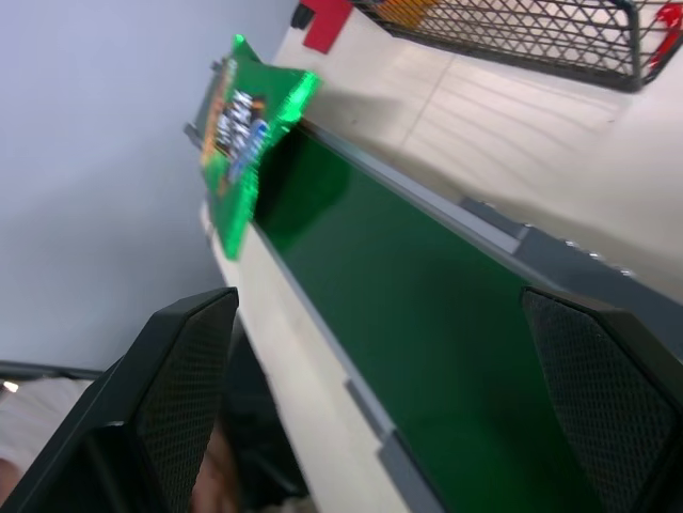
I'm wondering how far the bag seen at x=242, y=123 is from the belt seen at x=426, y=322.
0.249 metres.

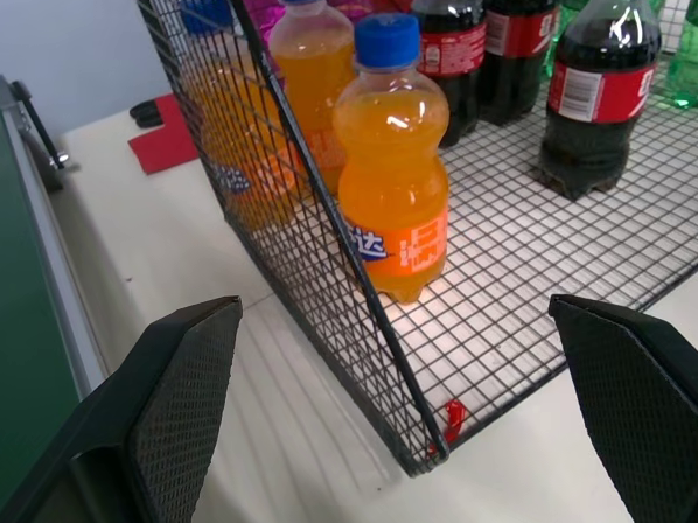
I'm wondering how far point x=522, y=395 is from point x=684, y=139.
0.288 metres.

